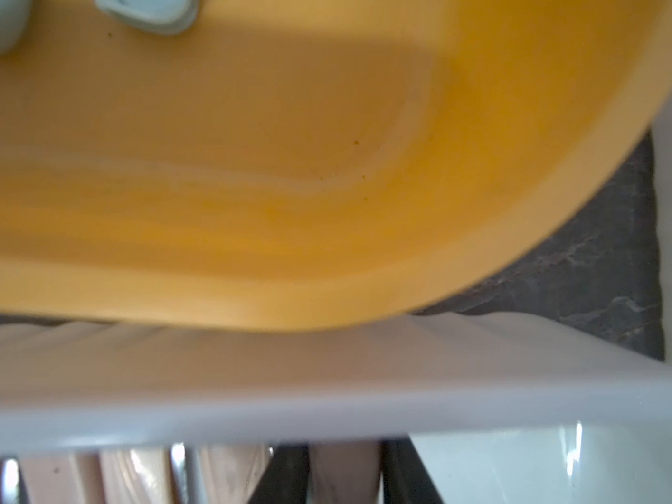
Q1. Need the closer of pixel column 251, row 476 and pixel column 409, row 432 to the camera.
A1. pixel column 409, row 432

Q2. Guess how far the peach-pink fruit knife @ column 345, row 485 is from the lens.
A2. 8.1cm

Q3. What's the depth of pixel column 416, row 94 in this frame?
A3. 9.6cm

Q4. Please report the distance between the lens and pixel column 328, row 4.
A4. 9.2cm

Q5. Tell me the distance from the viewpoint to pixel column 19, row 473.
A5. 10.5cm

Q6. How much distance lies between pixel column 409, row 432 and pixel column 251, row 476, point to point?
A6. 5.5cm

